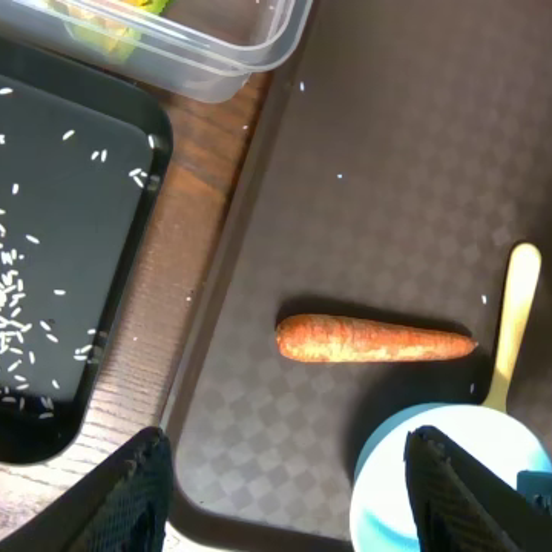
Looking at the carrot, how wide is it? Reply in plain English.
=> Close to 2.3 centimeters.
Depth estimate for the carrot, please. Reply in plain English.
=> I'd say 28.3 centimeters.
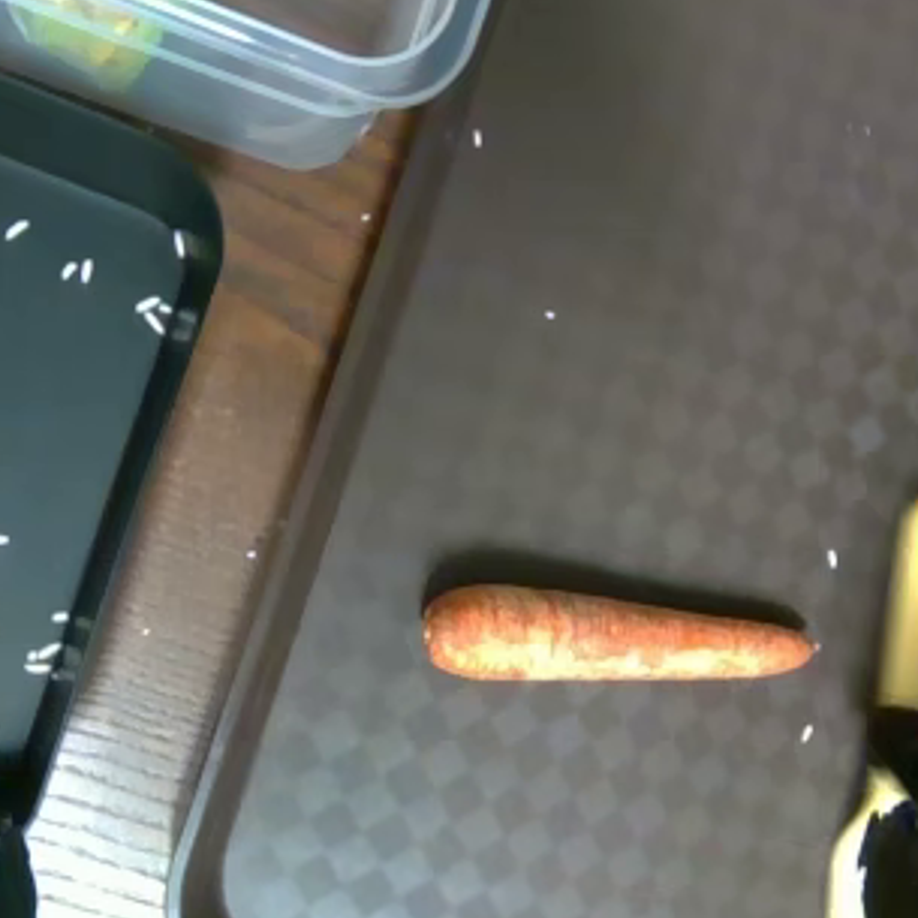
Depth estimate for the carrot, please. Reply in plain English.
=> I'd say 28.2 centimeters.
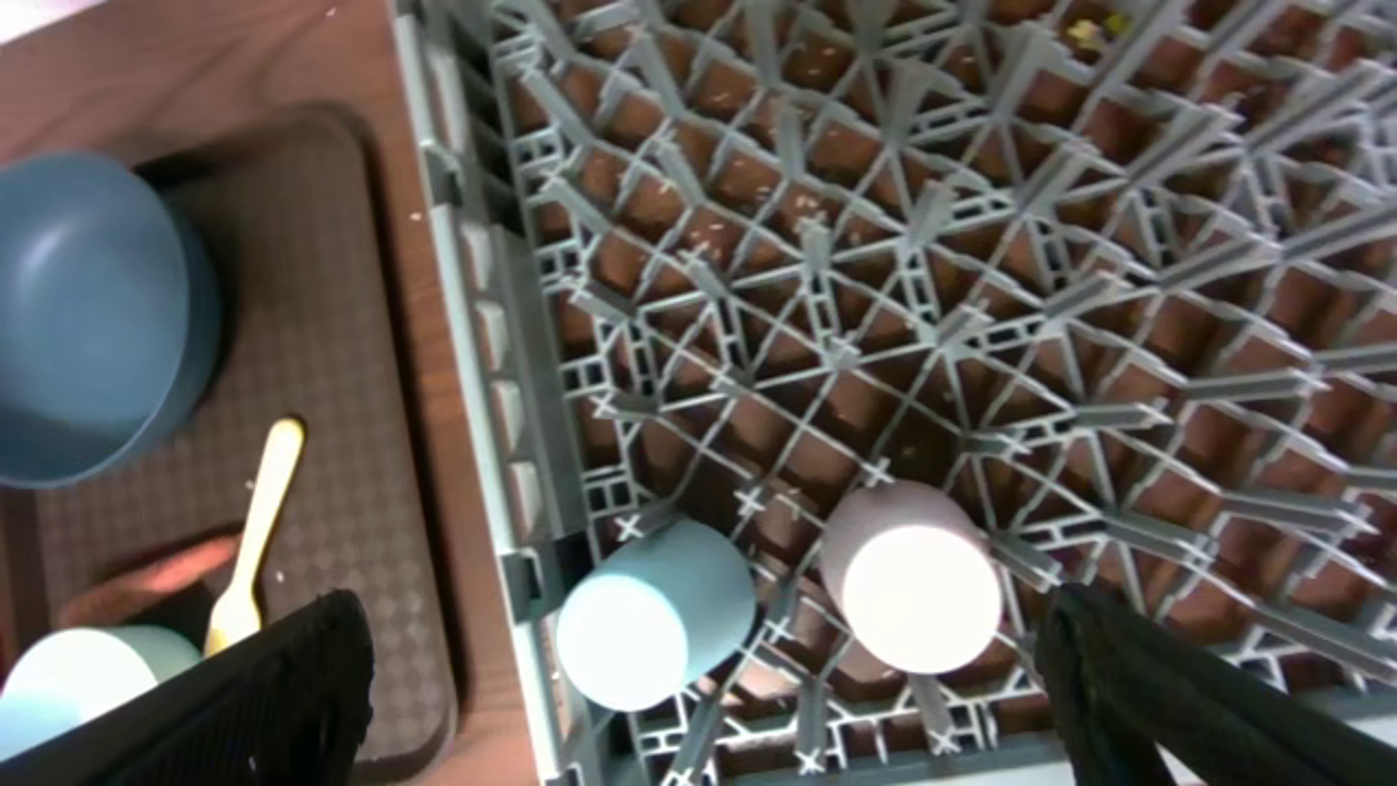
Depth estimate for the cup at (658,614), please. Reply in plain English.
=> I'd say 28.1 centimeters.
